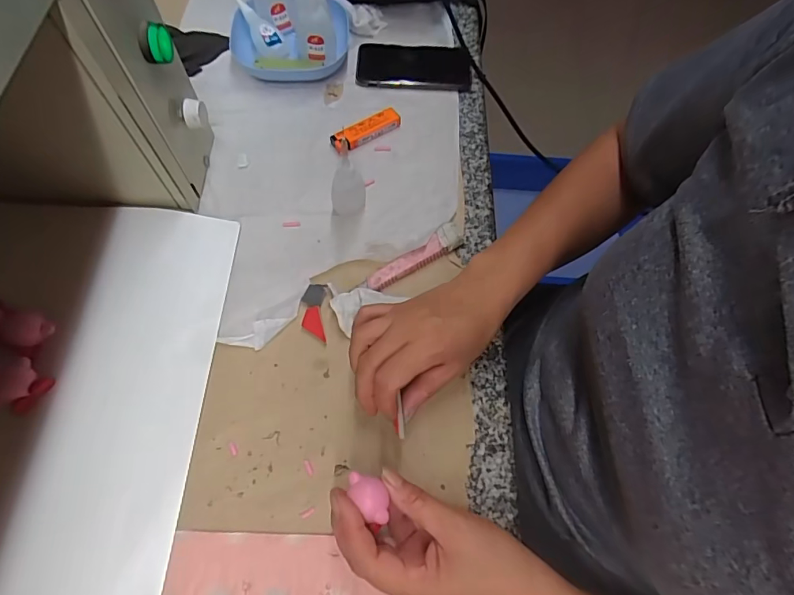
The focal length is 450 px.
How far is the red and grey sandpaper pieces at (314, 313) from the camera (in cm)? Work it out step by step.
Opposite edges: (320, 284), (320, 340)
True span across the line of sight ≈ 5.2 cm
Span in the image = 340 − 284 = 56 px
Distance = focal length × true span / span in the image = 450 × 5.2 / 56 = 41.8 cm
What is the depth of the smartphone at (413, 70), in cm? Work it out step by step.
Opposite edges: (356, 64), (471, 69)
True span across the line of sight ≈ 14.2 cm
Span in the image = √((471 − 356)² + (69 − 64)²) = 115 px
Distance = focal length × true span / span in the image = 450 × 14.2 / 115 = 55.6 cm
